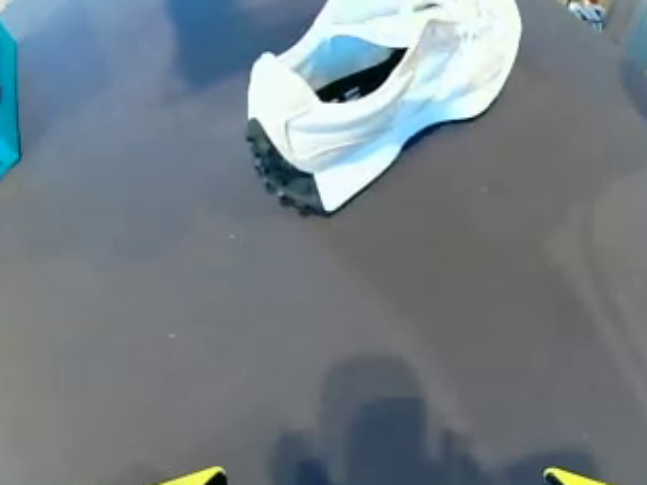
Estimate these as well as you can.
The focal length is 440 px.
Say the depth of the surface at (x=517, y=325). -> roughly 278 mm
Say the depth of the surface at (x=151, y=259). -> roughly 341 mm
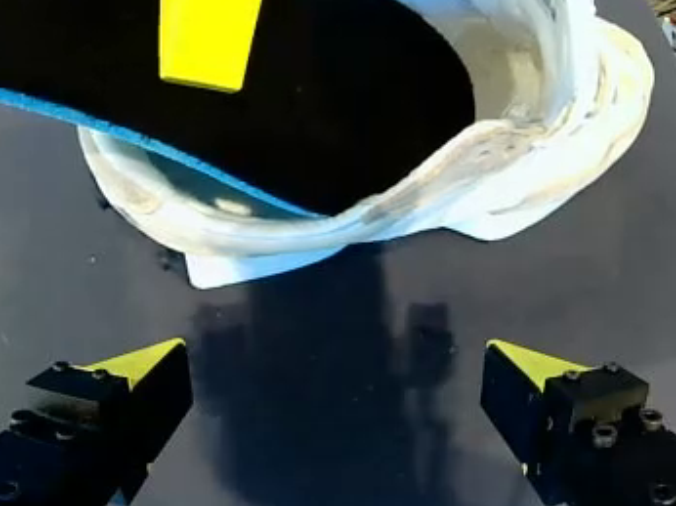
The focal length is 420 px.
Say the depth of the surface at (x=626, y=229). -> roughly 220 mm
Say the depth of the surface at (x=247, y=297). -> roughly 204 mm
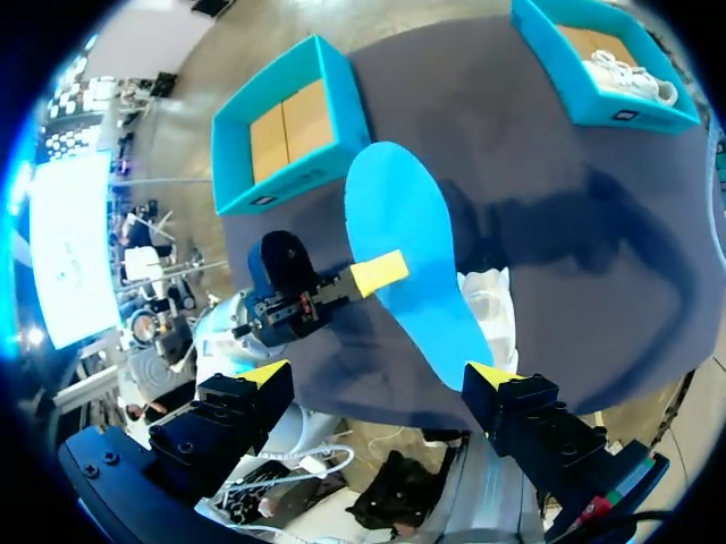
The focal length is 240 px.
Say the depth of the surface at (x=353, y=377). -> roughly 582 mm
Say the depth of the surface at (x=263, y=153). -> roughly 531 mm
